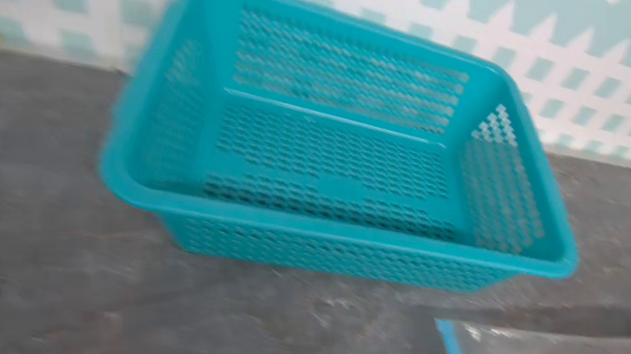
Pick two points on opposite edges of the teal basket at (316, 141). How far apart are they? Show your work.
Real size: about 35.6 cm
Edge pixels: (126, 86), (570, 232)
Size in the image = sqrt((570 - 126)^2 + (232 - 86)^2) = 467 px
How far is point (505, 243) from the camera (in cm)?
40.3
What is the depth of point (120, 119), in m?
0.271
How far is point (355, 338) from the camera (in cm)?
35.5
